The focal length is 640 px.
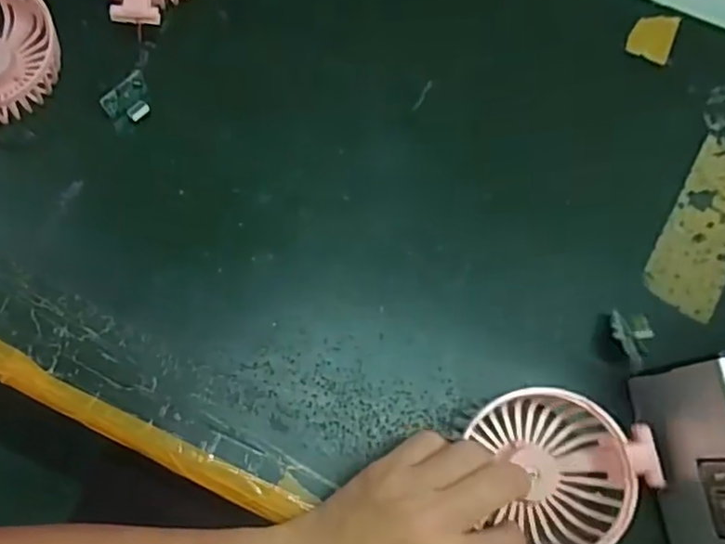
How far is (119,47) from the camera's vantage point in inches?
16.07

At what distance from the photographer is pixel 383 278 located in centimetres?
39.5

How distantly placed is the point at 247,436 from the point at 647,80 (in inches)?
13.12

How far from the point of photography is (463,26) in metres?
0.452

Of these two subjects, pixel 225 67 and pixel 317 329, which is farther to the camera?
pixel 225 67

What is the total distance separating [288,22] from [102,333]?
23.5 centimetres

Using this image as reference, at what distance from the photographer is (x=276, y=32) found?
43.3cm

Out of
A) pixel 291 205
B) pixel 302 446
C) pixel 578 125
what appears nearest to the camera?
pixel 302 446

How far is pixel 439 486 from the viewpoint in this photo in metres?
0.307

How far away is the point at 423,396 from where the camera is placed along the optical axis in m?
0.379

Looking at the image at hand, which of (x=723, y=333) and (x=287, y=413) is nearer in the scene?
(x=287, y=413)

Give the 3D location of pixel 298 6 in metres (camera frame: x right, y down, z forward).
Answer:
(-0.045, -0.171, 0.439)

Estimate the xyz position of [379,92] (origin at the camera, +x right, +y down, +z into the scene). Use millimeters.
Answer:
(7, -112, 432)

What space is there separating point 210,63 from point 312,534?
0.298 meters

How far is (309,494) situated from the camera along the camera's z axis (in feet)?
1.160

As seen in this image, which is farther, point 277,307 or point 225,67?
point 225,67

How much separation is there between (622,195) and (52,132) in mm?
355

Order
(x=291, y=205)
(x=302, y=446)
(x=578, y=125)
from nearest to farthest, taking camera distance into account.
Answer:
(x=302, y=446) < (x=291, y=205) < (x=578, y=125)

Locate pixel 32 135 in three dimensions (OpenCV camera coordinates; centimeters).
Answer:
(-21.0, -8.8, 38.7)

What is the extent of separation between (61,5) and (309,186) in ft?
0.641

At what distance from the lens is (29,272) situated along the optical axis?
0.360 m

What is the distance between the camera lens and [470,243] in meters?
0.408

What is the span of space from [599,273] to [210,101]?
0.260 m
